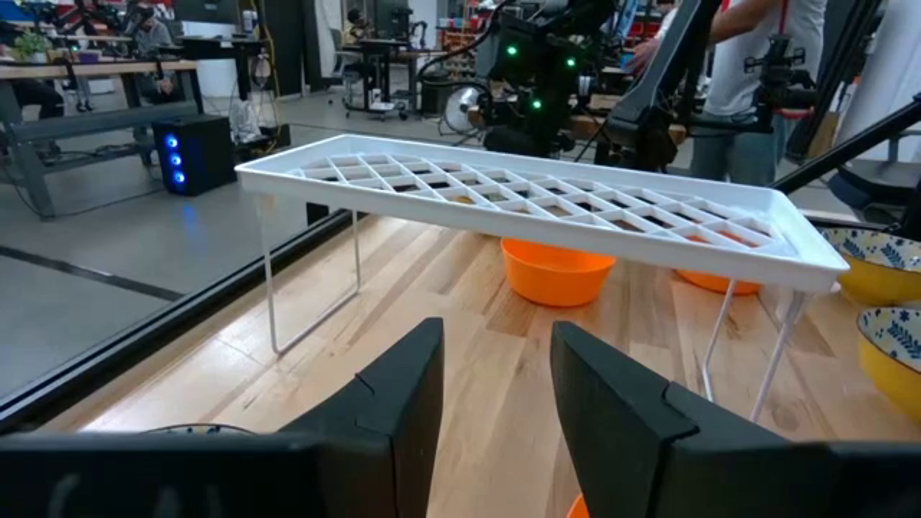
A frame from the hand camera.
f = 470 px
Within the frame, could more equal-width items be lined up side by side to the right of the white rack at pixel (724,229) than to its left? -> No
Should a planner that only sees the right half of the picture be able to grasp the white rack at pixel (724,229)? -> Yes
